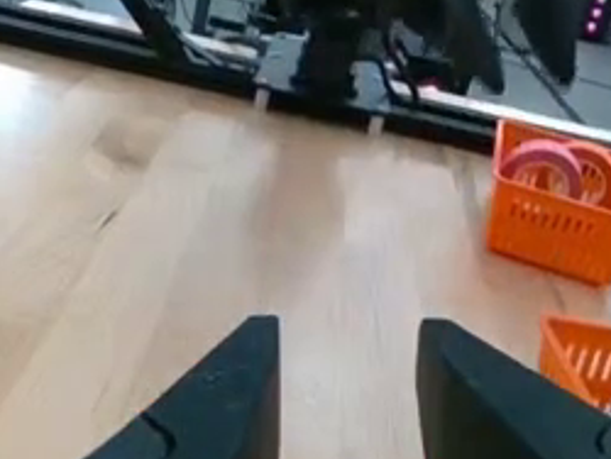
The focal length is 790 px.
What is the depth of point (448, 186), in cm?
64.8
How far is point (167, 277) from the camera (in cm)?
43.2
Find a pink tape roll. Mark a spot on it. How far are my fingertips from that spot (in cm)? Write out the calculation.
Where the fingertips would meet: at (358, 355), depth ~ 10.9 cm
Pink tape roll: at (556, 169), depth ~ 58.5 cm
Forward = object depth - fingertip depth = 58.5 - 10.9 = 47.6 cm
Right of the fingertips ~ 19.3 cm
Down from the fingertips ~ -5.7 cm
Straight-line distance = sqrt(forward**2 + right**2 + down**2) = sqrt(47.6**2 + 19.3**2 + (-5.7)**2) = 51.7 cm
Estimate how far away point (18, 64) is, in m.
0.684
